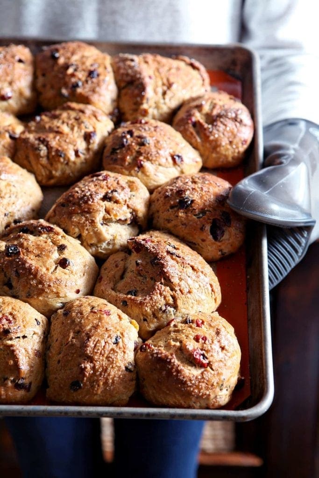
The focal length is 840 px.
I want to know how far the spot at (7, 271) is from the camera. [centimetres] 62.3 centimetres
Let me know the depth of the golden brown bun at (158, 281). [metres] 0.615 metres
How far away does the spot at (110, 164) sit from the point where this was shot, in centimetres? 70.6 centimetres
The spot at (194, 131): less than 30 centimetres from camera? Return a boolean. false
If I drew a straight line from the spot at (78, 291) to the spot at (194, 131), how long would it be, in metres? 0.194 metres
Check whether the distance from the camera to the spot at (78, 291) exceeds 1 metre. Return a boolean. false
